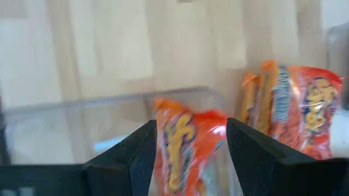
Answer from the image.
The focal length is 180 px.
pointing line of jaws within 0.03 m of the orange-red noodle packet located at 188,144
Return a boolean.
False
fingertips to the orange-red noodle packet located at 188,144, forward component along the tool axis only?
Around 6.2 cm forward.
